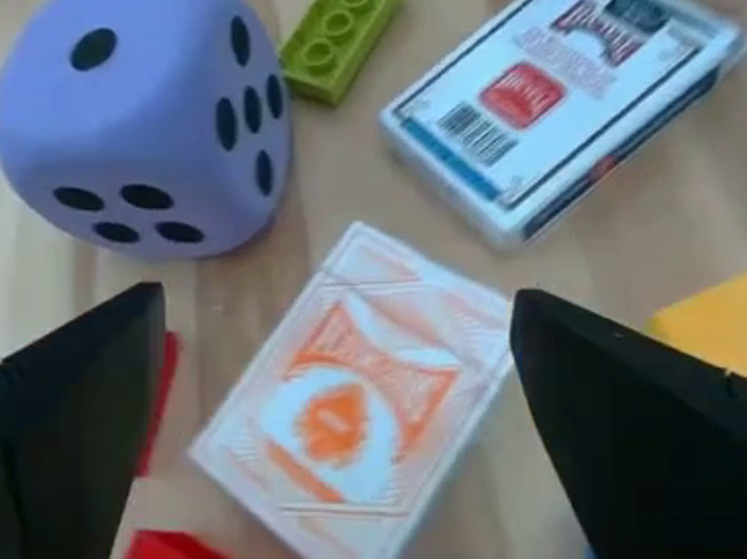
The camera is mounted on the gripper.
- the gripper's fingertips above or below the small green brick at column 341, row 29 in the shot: below
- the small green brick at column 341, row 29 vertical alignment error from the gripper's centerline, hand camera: up 24 millimeters
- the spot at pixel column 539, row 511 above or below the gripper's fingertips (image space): below
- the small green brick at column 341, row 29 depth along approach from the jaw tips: 188 millimeters
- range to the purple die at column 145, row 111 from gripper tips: 107 millimeters
